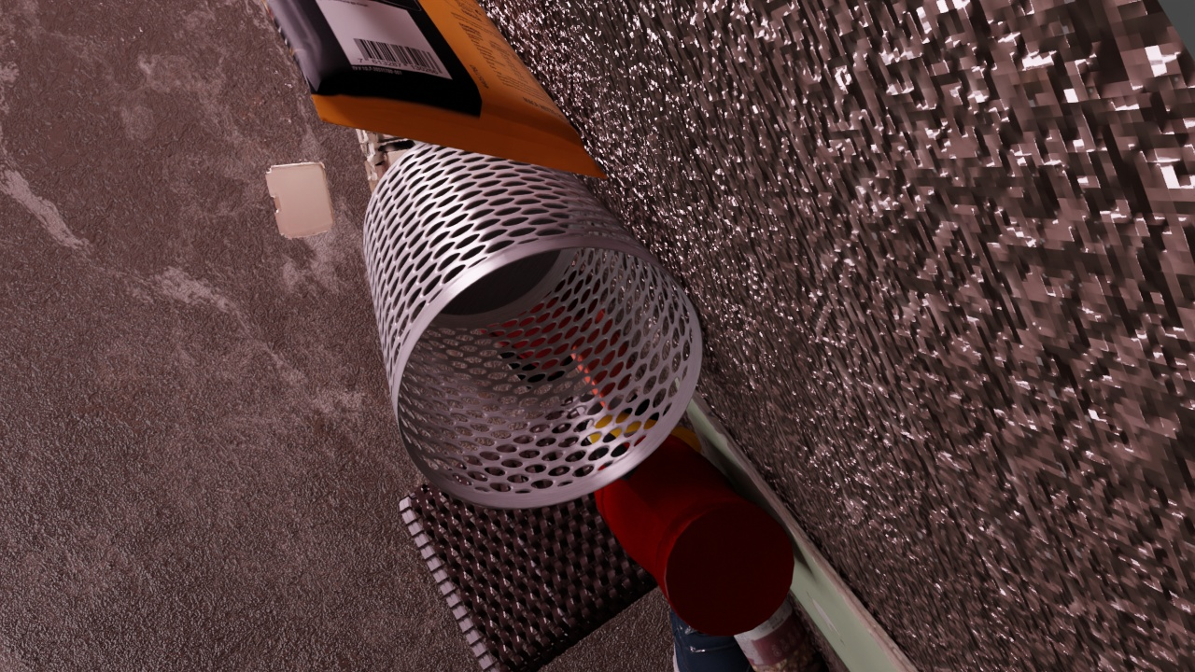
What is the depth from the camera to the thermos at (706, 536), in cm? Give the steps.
Opposite edges: (641, 462), (766, 621)
Actual size parallel to the image plane ≈ 13.3 cm
Size in pixels = √((766 − 641)² + (621 − 462)²) = 202 px
Focal length ≈ 860 px
Depth = focal length × actual size / size in pixels = 860 × 13.3 / 202 = 56.6 cm
